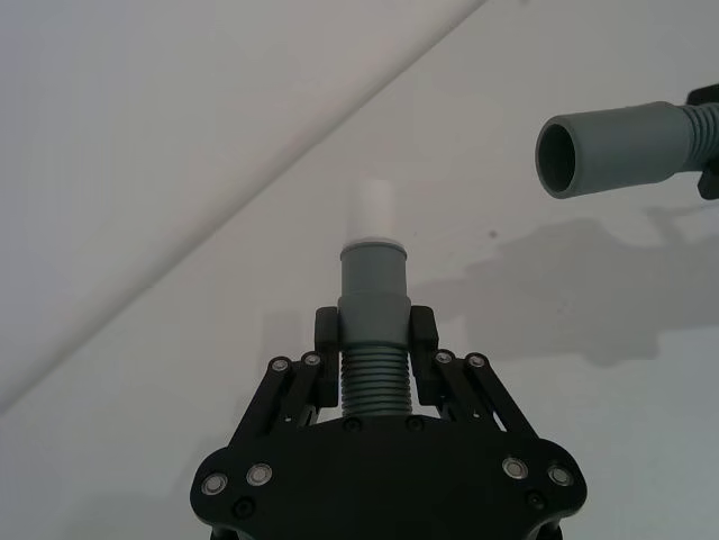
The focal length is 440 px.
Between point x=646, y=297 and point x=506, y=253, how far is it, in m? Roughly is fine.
0.09 m
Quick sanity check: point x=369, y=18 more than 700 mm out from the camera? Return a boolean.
false
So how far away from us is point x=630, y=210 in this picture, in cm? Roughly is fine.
30 cm
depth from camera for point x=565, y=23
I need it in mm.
435 mm
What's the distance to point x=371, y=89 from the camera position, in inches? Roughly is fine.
16 in
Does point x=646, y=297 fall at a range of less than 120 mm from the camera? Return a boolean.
false
